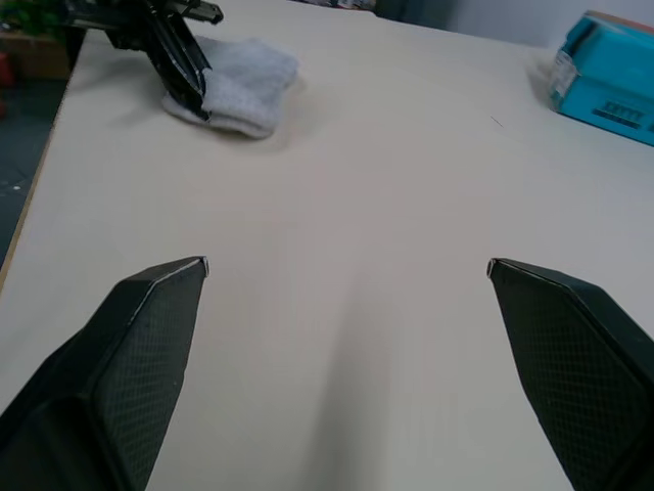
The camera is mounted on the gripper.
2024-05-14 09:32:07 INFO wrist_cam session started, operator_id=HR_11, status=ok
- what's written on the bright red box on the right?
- the box there is blue, not bright red
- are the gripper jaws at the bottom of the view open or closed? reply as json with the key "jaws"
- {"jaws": "open"}
- depth of the surface at (x=566, y=472)
Roughly is fine.
- roughly 7 centimeters
- Estimate the distance from the camera to the surface at (x=385, y=418). Roughly is fine.
- roughly 15 centimeters
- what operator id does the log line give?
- the operator id in the log is HR_11.
- Of the surface at (x=293, y=92) and the soft light-grey knit socks at pixel (x=237, y=90), which lies nearer to the camera?
- the soft light-grey knit socks at pixel (x=237, y=90)
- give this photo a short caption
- robot grippers at a white table
- The surface at (x=587, y=356) and the surface at (x=378, y=409): which is further from the camera?
- the surface at (x=378, y=409)
